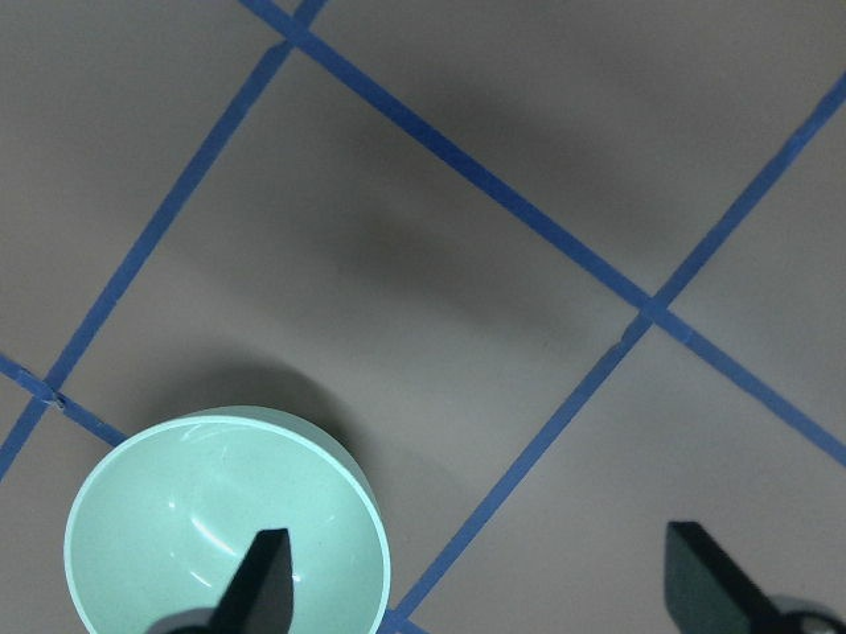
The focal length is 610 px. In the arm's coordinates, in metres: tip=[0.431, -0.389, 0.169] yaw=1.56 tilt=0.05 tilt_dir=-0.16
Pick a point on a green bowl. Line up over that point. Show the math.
Green bowl: at (168, 514)
Where the gripper would land: (454, 375)
Error right in the image ≈ -0.152 m
Error up in the image ≈ -0.070 m
Image right, in the arm's axes = (cos(yaw), sin(yaw)) = (cos(1.56), sin(1.56)) = (0.011, 1.000)
Image up, in the arm's axes = (-sin(yaw), cos(yaw)) = (-1.000, 0.011)
Move = error right × image right + error up × image up = -0.152 × (0.011, 1.000) + (-0.070) × (-1.000, 0.011) = (0.068, -0.153) m
New position = tip + move = (0.431, -0.389) + (0.068, -0.153) = (0.499, -0.542) m
Distance to move = √(0.068² + (-0.153)²) = 0.167 m
Lined up to begin with (within 0.02 m)? 0.167 ≥ 0.02, so no
